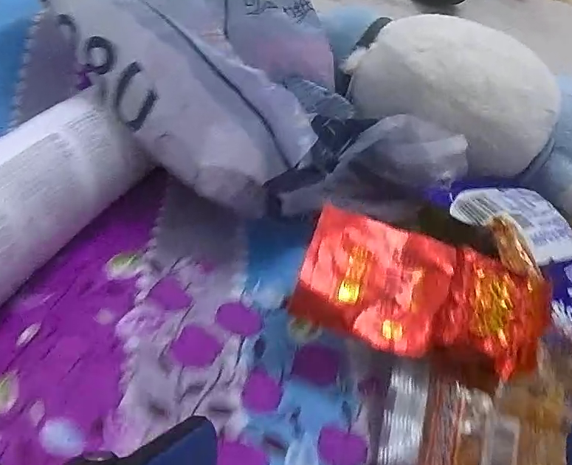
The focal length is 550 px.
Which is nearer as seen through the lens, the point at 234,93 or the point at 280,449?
the point at 280,449

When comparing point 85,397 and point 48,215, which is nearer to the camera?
point 85,397

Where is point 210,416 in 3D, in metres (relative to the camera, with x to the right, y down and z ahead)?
(-0.029, 0.066, 0.194)

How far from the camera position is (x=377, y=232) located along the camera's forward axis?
22.0cm

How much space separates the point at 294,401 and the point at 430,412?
0.176 feet

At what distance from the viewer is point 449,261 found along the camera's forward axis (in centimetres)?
21.2

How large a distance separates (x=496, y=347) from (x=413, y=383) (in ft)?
0.113

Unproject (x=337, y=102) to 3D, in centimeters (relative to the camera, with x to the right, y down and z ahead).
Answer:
(2.9, -7.9, 32.8)

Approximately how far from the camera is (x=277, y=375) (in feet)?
0.717

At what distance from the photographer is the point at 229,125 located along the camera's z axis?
8.80 inches

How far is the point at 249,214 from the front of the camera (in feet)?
0.841

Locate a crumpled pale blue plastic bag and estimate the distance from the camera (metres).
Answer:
(188, 31), 0.216 metres

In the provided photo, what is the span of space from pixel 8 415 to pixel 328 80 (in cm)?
25.8

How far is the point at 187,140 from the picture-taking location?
0.756 feet

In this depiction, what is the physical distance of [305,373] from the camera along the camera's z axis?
0.732 feet

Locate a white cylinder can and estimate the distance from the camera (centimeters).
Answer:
(4, 208), 19.4 centimeters

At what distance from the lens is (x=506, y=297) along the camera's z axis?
0.661 ft

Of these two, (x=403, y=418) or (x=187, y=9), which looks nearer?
(x=403, y=418)

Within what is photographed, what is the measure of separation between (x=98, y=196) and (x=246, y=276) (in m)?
0.078
